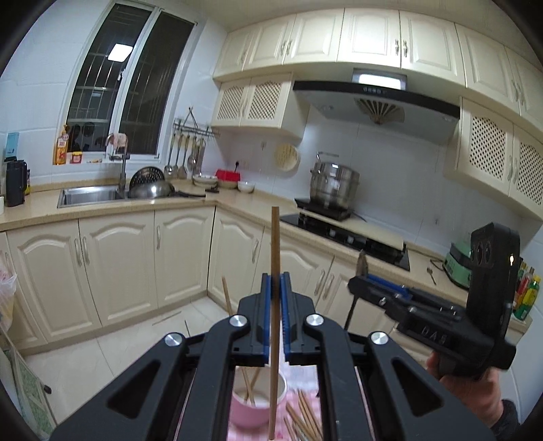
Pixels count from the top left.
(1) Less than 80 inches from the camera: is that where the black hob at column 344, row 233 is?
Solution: Yes.
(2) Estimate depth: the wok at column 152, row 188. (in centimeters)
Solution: Approximately 106.0 centimeters.
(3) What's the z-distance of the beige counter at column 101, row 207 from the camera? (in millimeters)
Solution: Approximately 717 millimeters.
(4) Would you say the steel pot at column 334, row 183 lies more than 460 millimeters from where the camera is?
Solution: Yes.
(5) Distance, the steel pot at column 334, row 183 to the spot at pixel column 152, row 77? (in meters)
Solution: Approximately 1.562 meters.
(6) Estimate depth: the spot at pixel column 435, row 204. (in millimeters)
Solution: Approximately 1043 millimeters.
